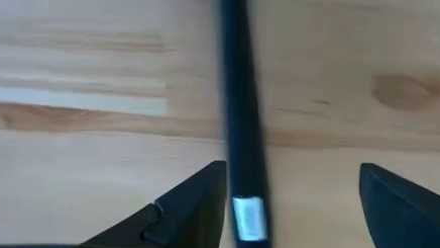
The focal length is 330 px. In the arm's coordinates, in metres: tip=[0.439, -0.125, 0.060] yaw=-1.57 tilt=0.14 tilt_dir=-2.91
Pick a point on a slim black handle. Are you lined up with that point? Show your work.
Slim black handle: at (239, 128)
Going straight down, the gripper lands at: (279, 112)
Error right in the image ≈ -0.018 m
Error up in the image ≈ -0.005 m
Image right, in the arm's axes = (cos(yaw), sin(yaw)) = (cos(-1.57), sin(-1.57)) = (0.001, -1.000)
Image up, in the arm's axes = (-sin(yaw), cos(yaw)) = (1.000, 0.001)
Move = error right × image right + error up × image up = -0.018 × (0.001, -1.000) + (-0.005) × (1.000, 0.001) = (-0.005, 0.018) m
New position = tip + move = (0.439, -0.125) + (-0.005, 0.018) = (0.434, -0.107) m
Length of the move = √((-0.005)² + 0.018²) = 0.019 m
Lined up (within 0.02 m)? 0.019 < 0.02, so yes
